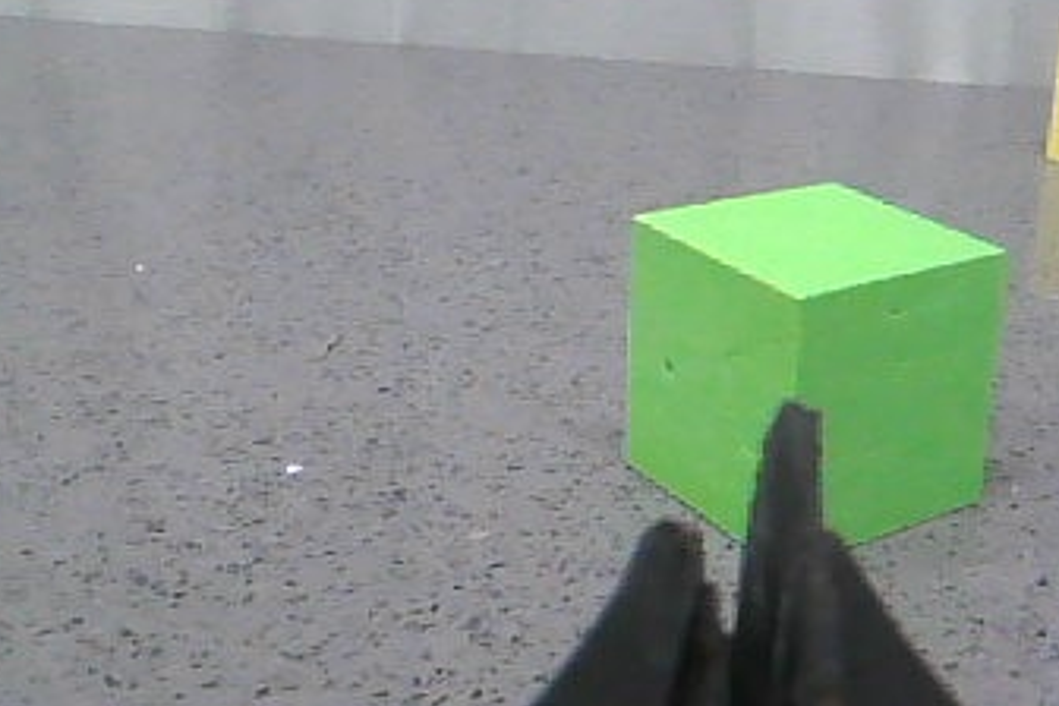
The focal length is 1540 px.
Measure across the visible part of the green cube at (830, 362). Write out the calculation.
True span ~ 8.3 cm
Opposite edges: (626, 352), (998, 371)
Span in pixels = sqrt((998 - 626)**2 + (371 - 352)**2) = 372 px
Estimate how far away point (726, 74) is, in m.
0.77
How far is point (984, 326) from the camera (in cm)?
33.9
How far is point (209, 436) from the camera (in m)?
0.36
